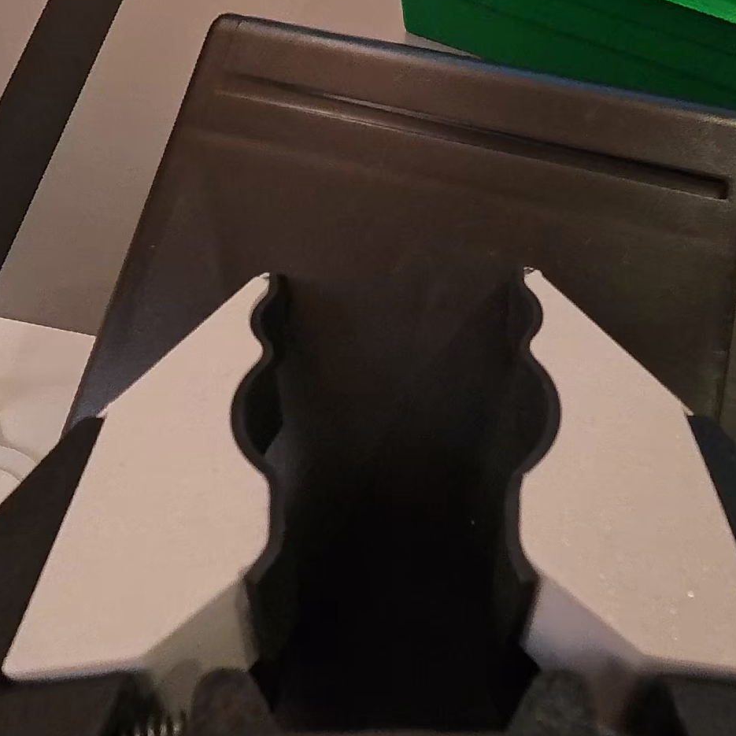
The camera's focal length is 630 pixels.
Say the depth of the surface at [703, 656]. about 6.1 centimeters
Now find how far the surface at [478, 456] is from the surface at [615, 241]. about 6.3 centimeters
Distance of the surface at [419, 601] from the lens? about 14.0 centimeters
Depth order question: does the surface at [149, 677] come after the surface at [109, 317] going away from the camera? no
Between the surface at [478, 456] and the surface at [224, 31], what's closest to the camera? the surface at [478, 456]
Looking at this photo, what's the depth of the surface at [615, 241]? about 15.1 centimeters
